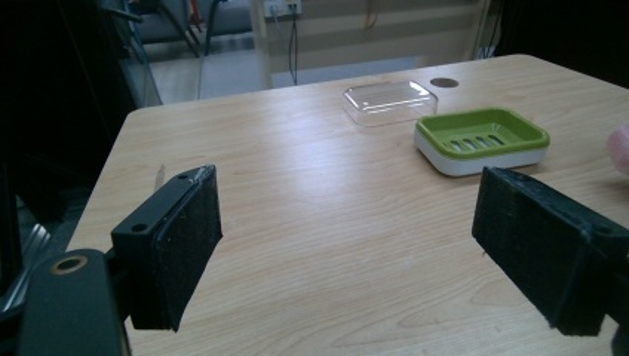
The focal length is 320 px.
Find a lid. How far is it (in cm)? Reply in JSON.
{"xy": [389, 101], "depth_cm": 47.1}
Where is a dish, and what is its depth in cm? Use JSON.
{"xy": [481, 137], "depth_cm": 39.2}
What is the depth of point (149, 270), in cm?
6.5
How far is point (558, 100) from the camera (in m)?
0.499
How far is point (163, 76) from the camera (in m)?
2.628
